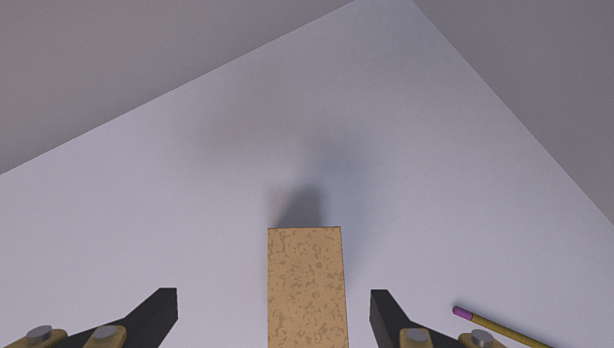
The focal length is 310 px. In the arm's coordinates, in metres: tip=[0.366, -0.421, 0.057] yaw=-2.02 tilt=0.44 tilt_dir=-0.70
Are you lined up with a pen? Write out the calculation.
Pen: pixel (498, 328)
Going straight down, the gripper lands at: (271, 287)
Offset right in the image ≈ 0.187 m
Offset up in the image ≈ -0.035 m
Image right, in the arm's axes = (cos(yaw), sin(yaw)) = (cos(-2.02), sin(-2.02)) = (-0.434, -0.901)
Image up, in the arm's axes = (-sin(yaw), cos(yaw)) = (0.901, -0.434)
Move = offset right × image right + offset up × image up = 0.187 × (-0.434, -0.901) + (-0.035) × (0.901, -0.434) = (-0.113, -0.153) m
New position = tip + move = (0.366, -0.421) + (-0.113, -0.153) = (0.253, -0.574) m
Distance to move = √((-0.113)² + (-0.153)²) = 0.190 m
Lined up (within 0.02 m)? 0.190 ≥ 0.02, so no
